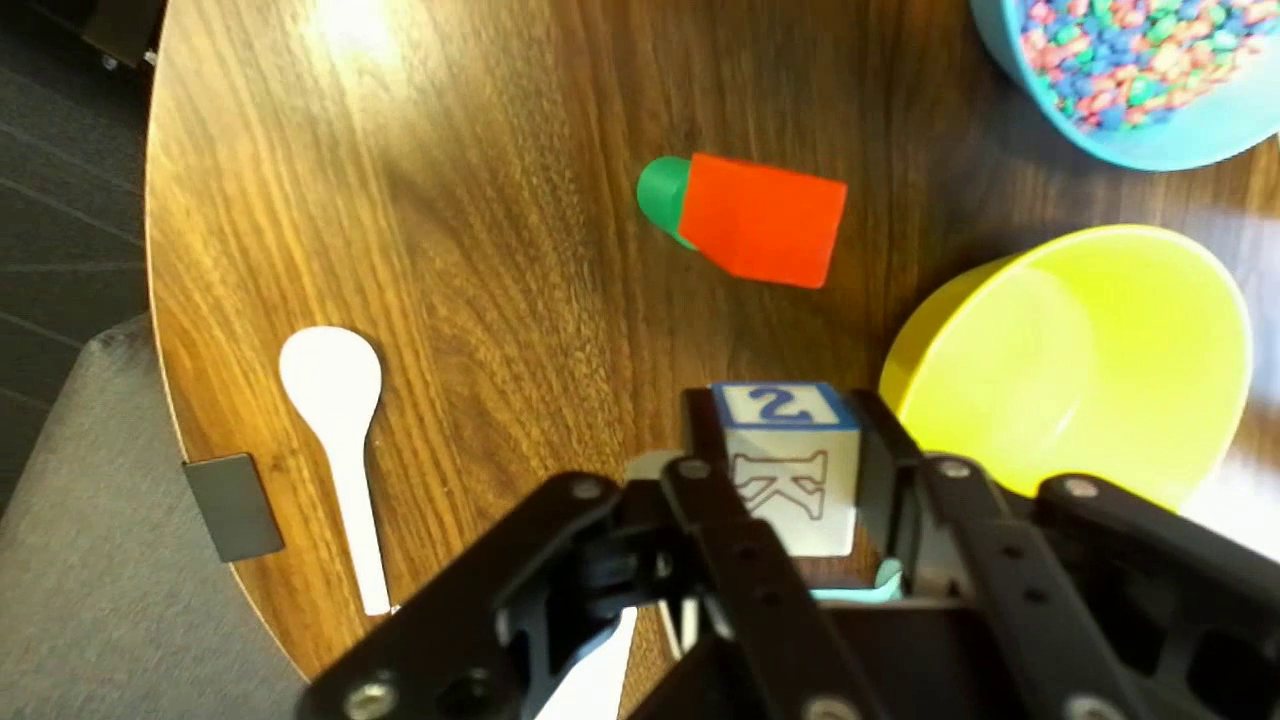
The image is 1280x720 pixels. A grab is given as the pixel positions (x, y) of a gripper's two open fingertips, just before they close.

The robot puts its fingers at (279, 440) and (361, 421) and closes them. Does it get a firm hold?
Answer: No

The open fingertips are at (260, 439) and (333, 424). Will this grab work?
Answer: No

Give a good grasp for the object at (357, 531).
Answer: [[307, 469], [396, 448]]

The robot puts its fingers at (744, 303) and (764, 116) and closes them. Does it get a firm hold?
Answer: Yes

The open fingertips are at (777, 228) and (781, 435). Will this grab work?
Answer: No

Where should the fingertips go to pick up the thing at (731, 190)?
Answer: [[746, 326], [757, 88]]

